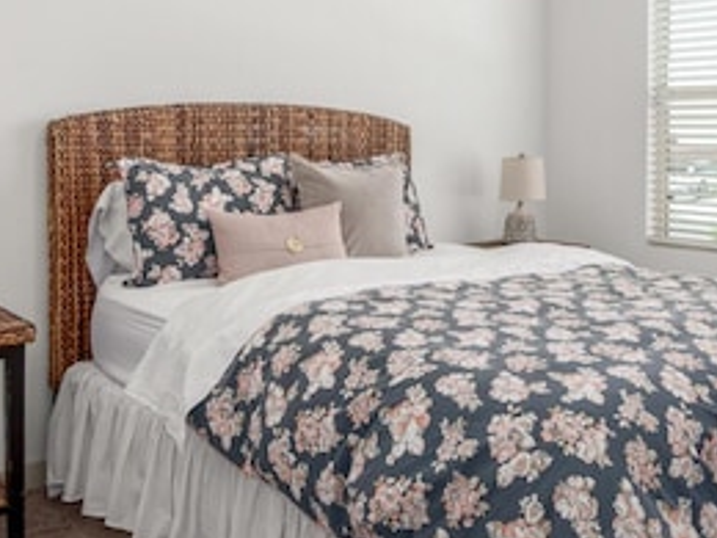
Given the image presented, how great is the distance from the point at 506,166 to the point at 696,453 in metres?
2.58

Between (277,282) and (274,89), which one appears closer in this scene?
(277,282)

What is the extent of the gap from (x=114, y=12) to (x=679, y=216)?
104 inches

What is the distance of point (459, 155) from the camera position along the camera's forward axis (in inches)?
166

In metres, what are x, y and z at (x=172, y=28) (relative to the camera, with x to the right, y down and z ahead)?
(-0.67, -0.88, 3.23)

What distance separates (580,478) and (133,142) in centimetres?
212

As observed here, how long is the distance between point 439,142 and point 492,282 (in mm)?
1580

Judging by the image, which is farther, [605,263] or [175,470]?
[605,263]

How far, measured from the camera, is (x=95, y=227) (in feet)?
10.1

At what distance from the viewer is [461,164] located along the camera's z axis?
13.9 feet

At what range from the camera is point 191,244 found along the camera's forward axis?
9.64ft

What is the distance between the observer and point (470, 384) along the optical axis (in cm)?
175

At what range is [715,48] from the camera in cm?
382

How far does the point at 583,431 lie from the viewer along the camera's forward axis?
1576mm

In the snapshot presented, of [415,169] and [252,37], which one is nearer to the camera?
[252,37]

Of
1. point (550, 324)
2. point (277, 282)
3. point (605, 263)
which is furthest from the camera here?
point (605, 263)

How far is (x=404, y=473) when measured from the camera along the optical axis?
5.58ft

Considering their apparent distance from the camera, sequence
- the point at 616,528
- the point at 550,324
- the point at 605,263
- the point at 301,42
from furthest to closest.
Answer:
the point at 301,42 → the point at 605,263 → the point at 550,324 → the point at 616,528

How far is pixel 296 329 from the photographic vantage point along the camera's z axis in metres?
2.20

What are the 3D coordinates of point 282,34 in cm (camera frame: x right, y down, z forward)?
(-30, -94, 352)

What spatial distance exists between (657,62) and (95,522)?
304 cm

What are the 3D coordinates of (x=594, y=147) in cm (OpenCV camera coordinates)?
(120, -62, 437)

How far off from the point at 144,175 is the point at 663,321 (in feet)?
5.58
